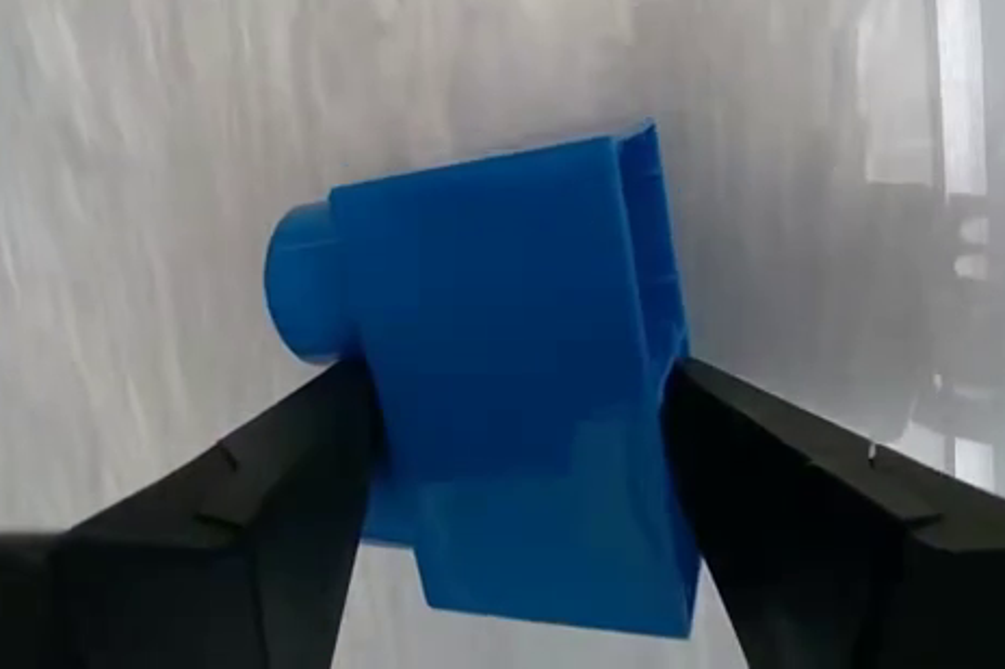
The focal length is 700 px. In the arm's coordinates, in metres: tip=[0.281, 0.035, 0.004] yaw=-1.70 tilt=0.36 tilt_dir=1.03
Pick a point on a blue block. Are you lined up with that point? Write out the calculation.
Blue block: at (505, 358)
Where the gripper would land: (517, 398)
Error right in the picture ≈ 0.004 m
Error up in the picture ≈ 0.014 m
Picture right, in the arm's axes = (cos(yaw), sin(yaw)) = (cos(-1.70), sin(-1.70)) = (-0.129, -0.992)
Picture up, in the arm's axes = (-sin(yaw), cos(yaw)) = (0.992, -0.129)
Move = error right * picture right + error up * picture up = 0.004 * (-0.129, -0.992) + 0.014 * (0.992, -0.129) = (0.013, -0.006) m
New position = tip + move = (0.281, 0.035) + (0.013, -0.006) = (0.294, 0.029) m
Distance to move = sqrt(0.013^2 + (-0.006)^2) = 0.014 m
Lined up (within 0.02 m)? 0.014 < 0.02, so yes
